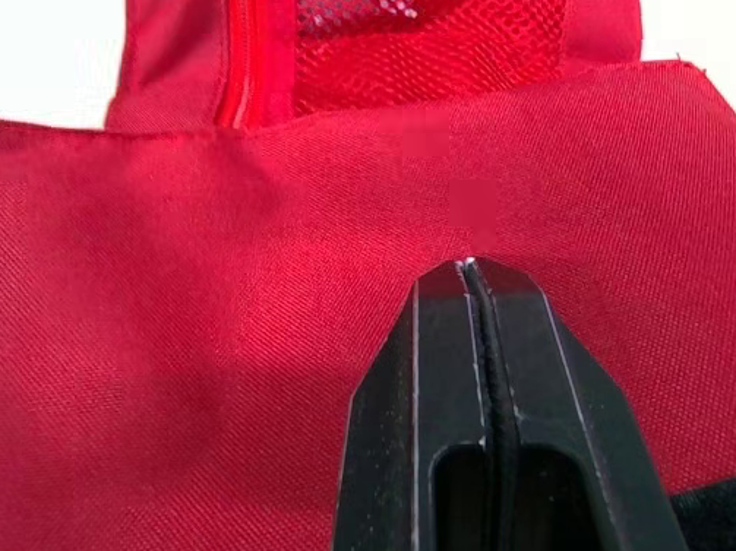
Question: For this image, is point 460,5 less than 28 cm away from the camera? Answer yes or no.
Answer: yes

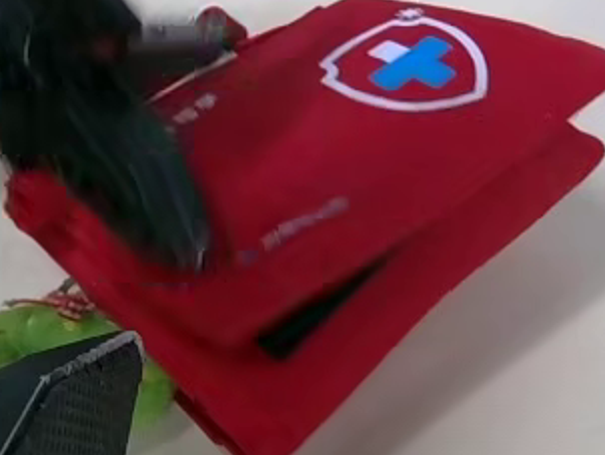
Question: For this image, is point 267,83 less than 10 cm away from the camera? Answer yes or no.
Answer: no

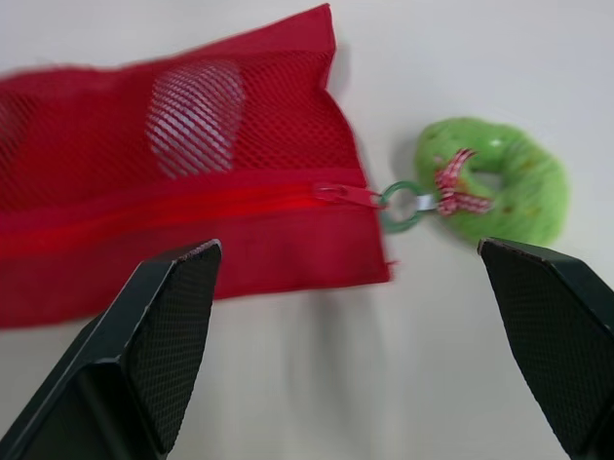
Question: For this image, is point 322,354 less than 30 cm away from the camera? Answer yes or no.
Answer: yes

